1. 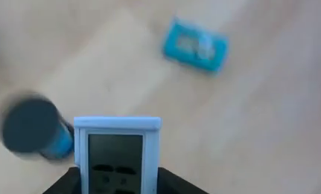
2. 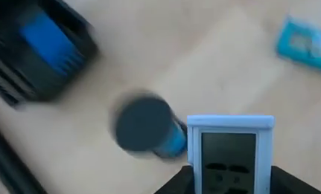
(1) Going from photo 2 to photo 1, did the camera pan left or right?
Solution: Right
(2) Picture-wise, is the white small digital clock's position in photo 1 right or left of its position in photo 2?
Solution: Left
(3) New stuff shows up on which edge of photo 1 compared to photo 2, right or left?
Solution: Right
